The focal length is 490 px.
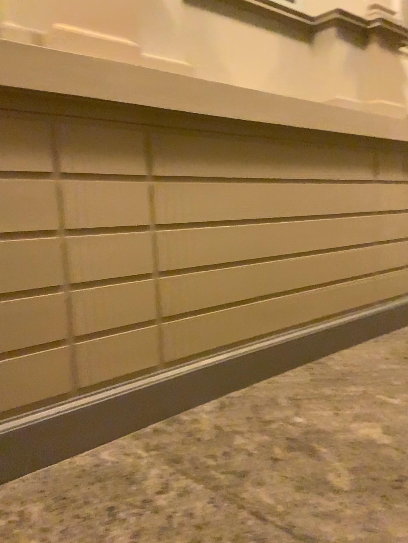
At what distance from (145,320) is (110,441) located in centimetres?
75

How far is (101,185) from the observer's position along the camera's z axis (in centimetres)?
282

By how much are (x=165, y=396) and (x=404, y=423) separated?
1.47 metres

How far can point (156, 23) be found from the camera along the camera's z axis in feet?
10.7

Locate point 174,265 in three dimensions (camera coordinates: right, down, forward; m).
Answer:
(-0.19, -0.04, 3.25)

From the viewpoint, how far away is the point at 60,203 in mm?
2651

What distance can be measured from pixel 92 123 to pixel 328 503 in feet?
7.48

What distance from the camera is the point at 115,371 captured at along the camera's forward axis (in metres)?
2.97

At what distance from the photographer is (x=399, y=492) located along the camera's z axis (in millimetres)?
2180

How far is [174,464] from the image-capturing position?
252 centimetres

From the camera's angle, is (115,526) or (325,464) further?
(325,464)

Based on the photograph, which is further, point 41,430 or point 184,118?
point 184,118

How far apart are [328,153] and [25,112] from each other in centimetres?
283

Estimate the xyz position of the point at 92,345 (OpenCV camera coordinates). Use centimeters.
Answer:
(-65, 43, 285)

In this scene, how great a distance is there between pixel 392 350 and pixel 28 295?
317 centimetres

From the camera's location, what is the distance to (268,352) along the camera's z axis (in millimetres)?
3888

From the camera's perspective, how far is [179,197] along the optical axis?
3.23 metres

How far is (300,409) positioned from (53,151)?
85.3 inches

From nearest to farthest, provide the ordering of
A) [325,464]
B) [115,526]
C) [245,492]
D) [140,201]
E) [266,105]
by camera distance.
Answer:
[115,526] < [245,492] < [325,464] < [140,201] < [266,105]

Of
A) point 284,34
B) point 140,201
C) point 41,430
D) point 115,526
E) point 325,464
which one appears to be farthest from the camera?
point 284,34

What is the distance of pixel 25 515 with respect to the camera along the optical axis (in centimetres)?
215

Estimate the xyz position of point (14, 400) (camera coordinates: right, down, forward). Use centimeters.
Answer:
(-99, 67, 254)

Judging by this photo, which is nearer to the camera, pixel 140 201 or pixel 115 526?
pixel 115 526
